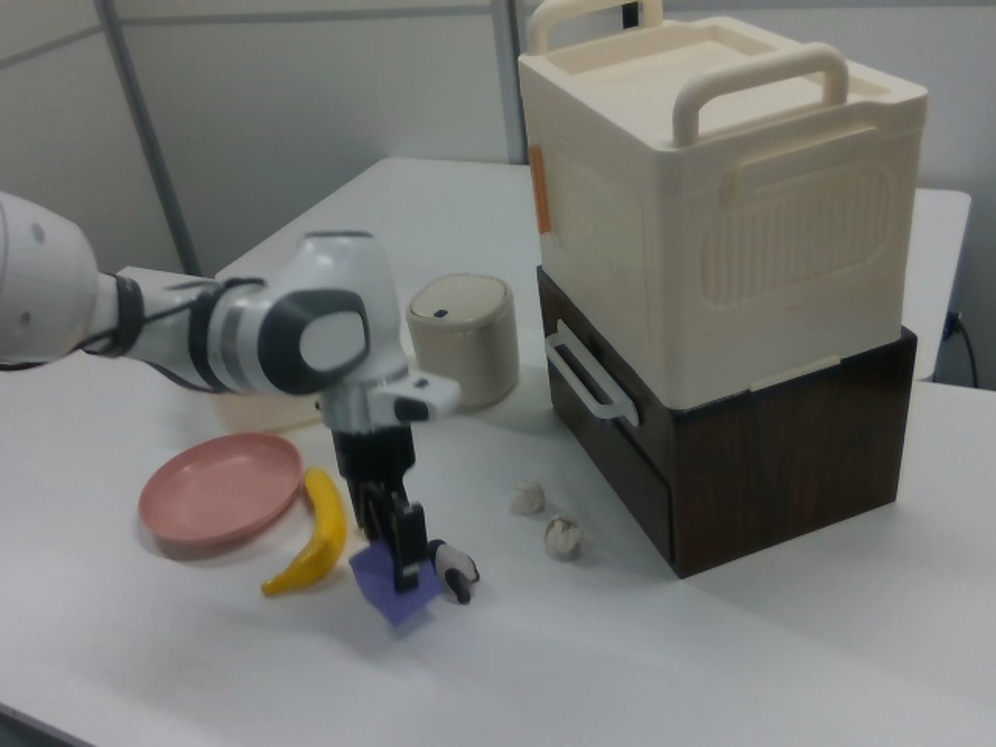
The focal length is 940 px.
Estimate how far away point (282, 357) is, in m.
0.748
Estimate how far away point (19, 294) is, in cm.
56.3
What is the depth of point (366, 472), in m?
0.869
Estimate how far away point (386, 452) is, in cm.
86.8
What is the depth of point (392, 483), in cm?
87.7
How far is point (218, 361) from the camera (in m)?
0.775
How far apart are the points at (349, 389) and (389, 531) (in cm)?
18.9
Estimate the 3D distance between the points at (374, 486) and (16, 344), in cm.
38.2
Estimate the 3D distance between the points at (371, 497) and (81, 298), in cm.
38.0
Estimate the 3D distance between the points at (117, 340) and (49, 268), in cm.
18.2
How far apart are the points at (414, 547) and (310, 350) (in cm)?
24.3
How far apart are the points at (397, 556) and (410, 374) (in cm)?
17.0
